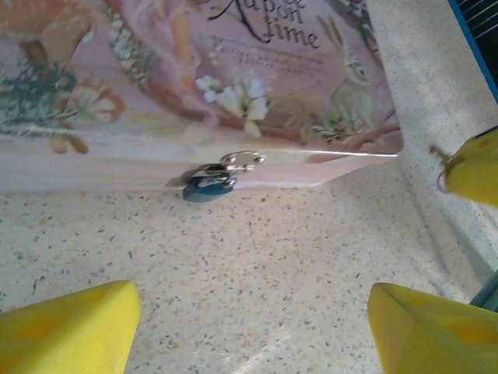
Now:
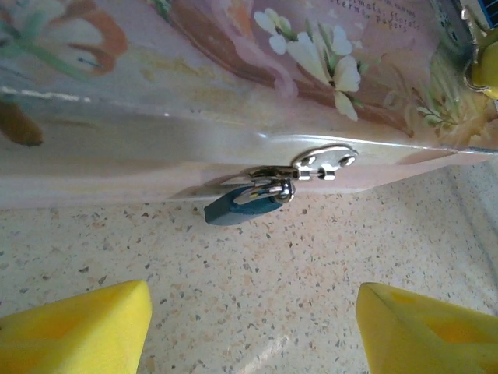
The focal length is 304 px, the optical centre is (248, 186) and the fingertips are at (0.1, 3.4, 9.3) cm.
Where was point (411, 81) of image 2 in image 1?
[311, 109]
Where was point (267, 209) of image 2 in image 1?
[221, 192]
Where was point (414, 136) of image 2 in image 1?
[306, 145]
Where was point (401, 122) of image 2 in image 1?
[296, 136]
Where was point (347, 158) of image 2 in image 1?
[258, 158]
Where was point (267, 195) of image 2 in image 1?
[218, 182]
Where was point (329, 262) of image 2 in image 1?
[282, 239]
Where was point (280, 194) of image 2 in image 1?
[226, 181]
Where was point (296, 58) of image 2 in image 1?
[221, 103]
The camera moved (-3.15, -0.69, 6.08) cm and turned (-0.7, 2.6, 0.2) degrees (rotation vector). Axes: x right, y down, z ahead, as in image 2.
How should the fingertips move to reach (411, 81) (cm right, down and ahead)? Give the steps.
Same point in image 1: (311, 109)
Lens distortion: small
Without the rotation = (311, 109) rotated by (0.7, -2.6, -0.2) degrees = (297, 105)
Parallax in x = 297 - 411 = -114 px
Pixels from centre = 297 - 248 = 49 px
Depth = (focal length * move right - pixels from centre * move ahead) / parallax = (304 * (-3.15) - 49 * 6.08) / (-114) = (-957.6 - 297.92) / (-114) = -1255.52 / (-114) = 11.0 cm
Right of the camera = (x - centre x) * depth / focal length = (411 - 248) * 11.0 / 304 = 5.9 cm
Down from the camera = (y - centre y) * depth / focal length = (81 - 186) * 11.0 / 304 = -3.8 cm
Offset = (right, down, depth) - fingertips = (5.9, -3.8, 11.0) - (0.1, 3.4, 9.3) = (5.8, -7.2, 1.7) cm
Between the fingers? no
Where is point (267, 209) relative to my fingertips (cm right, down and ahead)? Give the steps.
Same point in image 1: (221, 192)
Lens distortion: small
Without the rotation = (221, 192) rotated by (0.7, -2.6, -0.2) degrees = (207, 188)
Parallax in x = 207 - 267 = -60 px
Pixels from centre = 207 - 248 = -41 px
Depth = (focal length * move right - pixels from centre * move ahead) / parallax = (304 * (-3.15) - (-41) * 6.08) / (-60) = (-957.6 - (-249.28)) / (-60) = -708.32 / (-60) = 11.8 cm
Right of the camera = (x - centre x) * depth / focal length = (267 - 248) * 11.8 / 304 = 0.7 cm
Down from the camera = (y - centre y) * depth / focal length = (209 - 186) * 11.8 / 304 = 0.9 cm
Offset = (right, down, depth) - fingertips = (0.7, 0.9, 11.8) - (0.1, 3.4, 9.3) = (0.6, -2.5, 2.5) cm
Between the fingers? no
